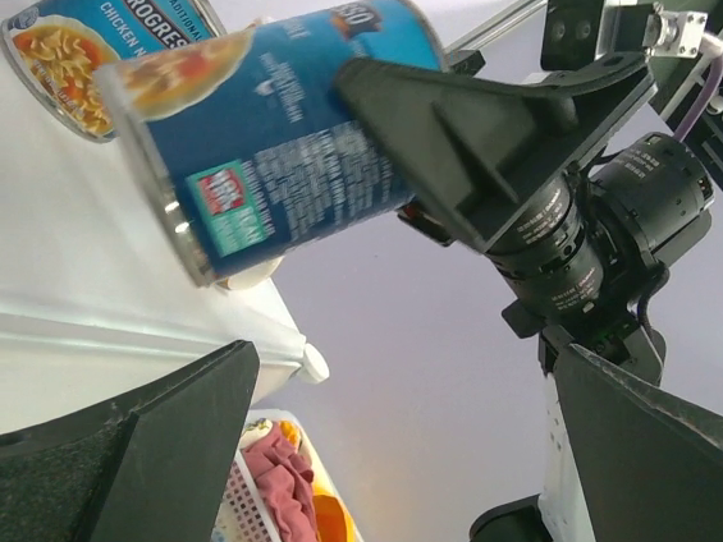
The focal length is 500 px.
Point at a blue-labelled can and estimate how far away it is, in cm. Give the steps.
Location: (254, 164)
Edges: (254, 29), (336, 231)
Apparent size = √((336 − 254)² + (231 − 29)²) = 218 px
Real size ≈ 7.5 cm
Distance = focal length × real size / apparent size = 500 × 7.5 / 218 = 17.2 cm
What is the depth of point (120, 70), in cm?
15.4
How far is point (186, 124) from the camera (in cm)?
15.1
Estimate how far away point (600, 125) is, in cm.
19.2
